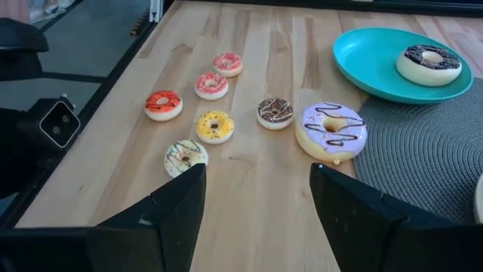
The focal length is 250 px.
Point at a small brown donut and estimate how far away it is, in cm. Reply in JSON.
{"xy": [275, 112], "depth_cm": 31.7}
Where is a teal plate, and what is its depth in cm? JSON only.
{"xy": [370, 69], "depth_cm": 40.0}
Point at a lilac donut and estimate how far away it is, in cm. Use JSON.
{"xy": [332, 131], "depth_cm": 30.5}
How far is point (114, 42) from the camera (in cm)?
202.2
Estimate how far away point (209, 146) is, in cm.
30.3
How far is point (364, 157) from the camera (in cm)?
29.4
